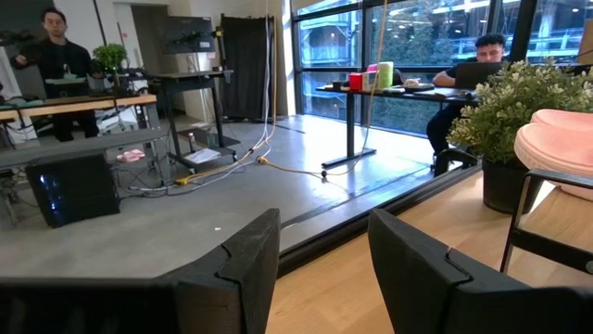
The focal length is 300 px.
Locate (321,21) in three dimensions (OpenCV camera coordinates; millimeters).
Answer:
(310, -2031, 4100)

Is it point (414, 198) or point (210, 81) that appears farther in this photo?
point (210, 81)

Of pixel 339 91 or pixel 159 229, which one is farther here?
pixel 339 91

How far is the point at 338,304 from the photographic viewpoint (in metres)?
0.303

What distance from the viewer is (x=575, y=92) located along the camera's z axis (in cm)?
37.1

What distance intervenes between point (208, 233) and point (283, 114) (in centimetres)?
320.4

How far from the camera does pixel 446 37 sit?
122.05 inches

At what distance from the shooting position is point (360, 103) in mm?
3573

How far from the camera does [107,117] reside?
281.3 cm

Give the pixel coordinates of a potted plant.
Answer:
[519,122]

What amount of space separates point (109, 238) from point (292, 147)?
2148mm

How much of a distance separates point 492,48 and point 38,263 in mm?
3149

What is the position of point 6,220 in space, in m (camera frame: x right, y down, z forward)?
(-2.313, 0.398, 2.351)

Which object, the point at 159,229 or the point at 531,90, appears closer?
the point at 531,90

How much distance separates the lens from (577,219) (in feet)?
1.363

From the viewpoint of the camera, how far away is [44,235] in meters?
2.116

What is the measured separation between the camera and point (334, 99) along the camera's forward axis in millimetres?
4397

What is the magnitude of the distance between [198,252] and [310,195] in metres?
0.998
